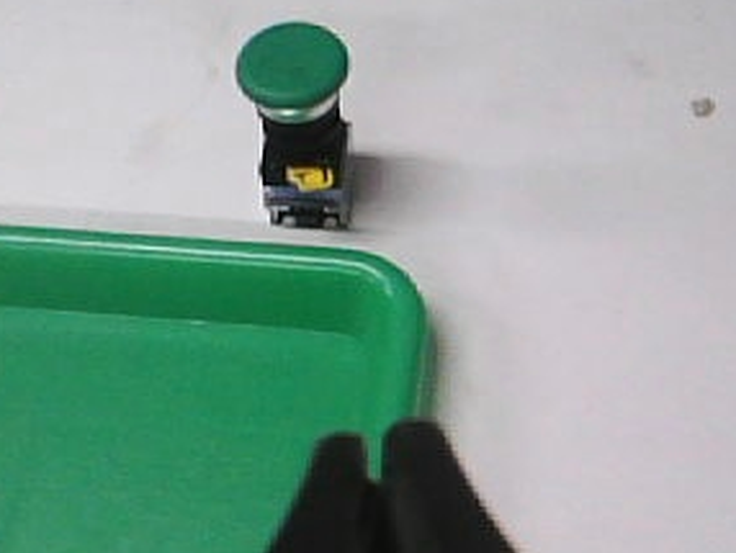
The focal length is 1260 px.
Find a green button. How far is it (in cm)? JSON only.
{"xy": [292, 63], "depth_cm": 42.1}
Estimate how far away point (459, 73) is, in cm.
51.9
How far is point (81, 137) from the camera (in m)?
0.51
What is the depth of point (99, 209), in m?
0.49
